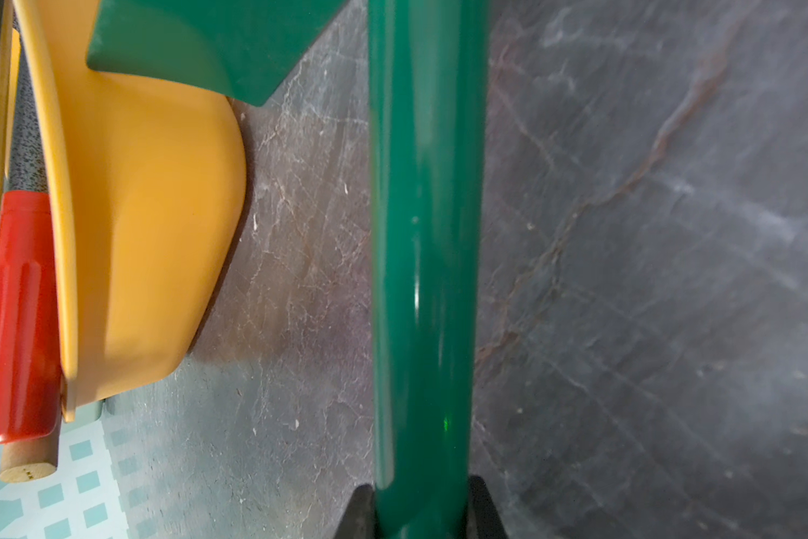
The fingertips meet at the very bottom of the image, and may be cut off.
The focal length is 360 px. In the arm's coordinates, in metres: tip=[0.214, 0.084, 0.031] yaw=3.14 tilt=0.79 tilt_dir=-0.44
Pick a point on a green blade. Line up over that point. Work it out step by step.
Green blade: pixel (219, 40)
Spot straight below the gripper: (469, 470)
Error right in the picture ≈ -0.081 m
Error up in the picture ≈ 0.127 m
Picture right, in the arm's axes = (cos(yaw), sin(yaw)) = (cos(3.14), sin(3.14)) = (-1.000, 0.002)
Picture up, in the arm's axes = (-sin(yaw), cos(yaw)) = (-0.002, -1.000)
Move = error right × picture right + error up × picture up = -0.081 × (-1.000, 0.002) + 0.127 × (-0.002, -1.000) = (0.081, -0.127) m
Goal = tip + move = (0.214, 0.084) + (0.081, -0.127) = (0.295, -0.043) m
Length of the move = √(0.081² + (-0.127)²) = 0.151 m
Lined up before the move (within 0.02 m)? 0.151 ≥ 0.02, so no
